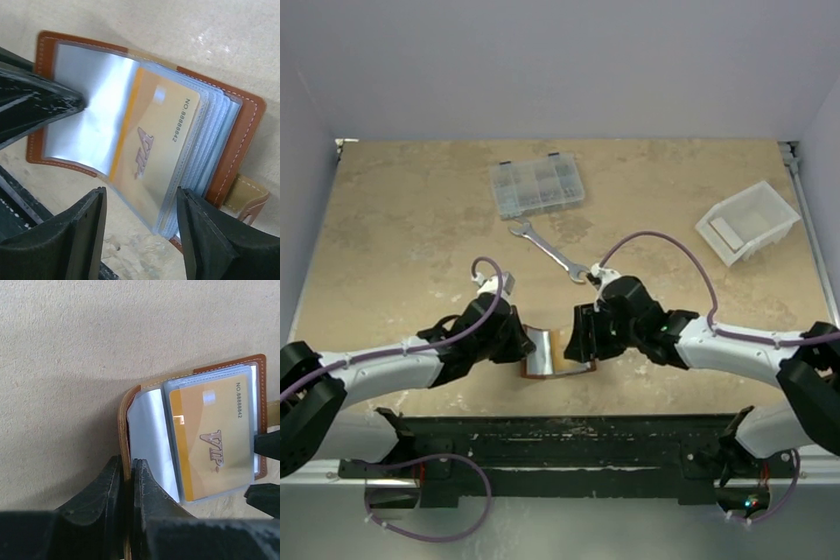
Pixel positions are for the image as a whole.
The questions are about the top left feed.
1. The open card holder at (x=249, y=123) or the stiff orange card at (x=156, y=138) — which is the hand nearer to?
I'd say the stiff orange card.
